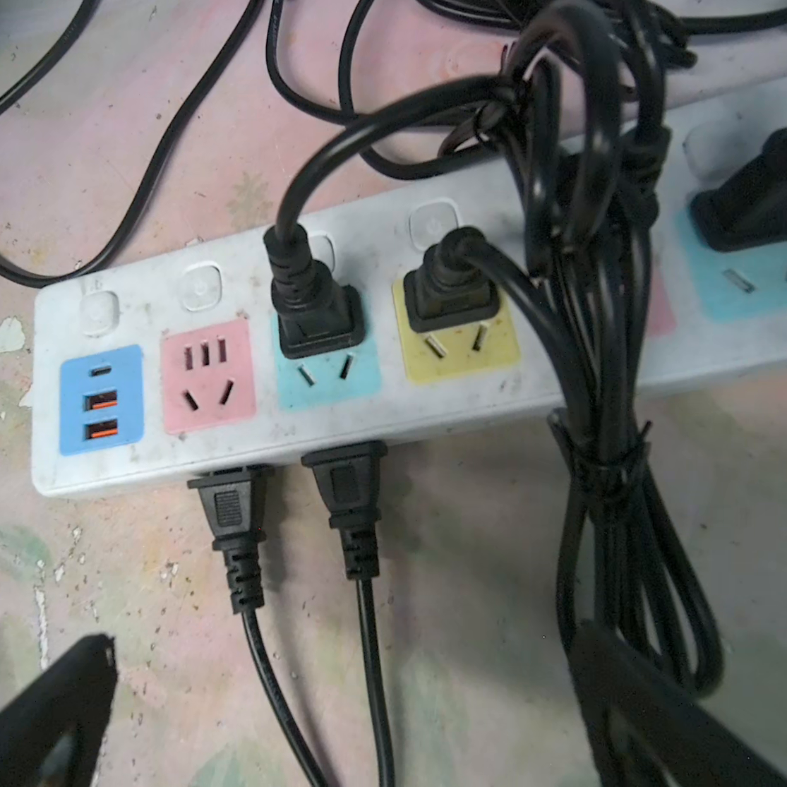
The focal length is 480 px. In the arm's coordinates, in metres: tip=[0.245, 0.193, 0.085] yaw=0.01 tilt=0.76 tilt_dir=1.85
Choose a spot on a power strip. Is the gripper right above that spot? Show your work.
Power strip: pixel (381, 410)
Where the gripper would land: (378, 599)
Offset right in the image ≈ 0.005 m
Offset up in the image ≈ 0.053 m
Image right, in the arm's axes = (cos(yaw), sin(yaw)) = (cos(0.01), sin(0.01)) = (1.000, 0.010)
Image up, in the arm's axes = (-sin(yaw), cos(yaw)) = (-0.010, 1.000)
Move = offset right × image right + offset up × image up = 0.005 × (1.000, 0.010) + 0.053 × (-0.010, 1.000) = (0.004, 0.053) m
Goal = tip + move = (0.245, 0.193) + (0.004, 0.053) = (0.249, 0.246) m
Distance to move = √(0.004² + 0.053²) = 0.053 m
Lined up (within 0.02 m)? 0.053 ≥ 0.02, so no
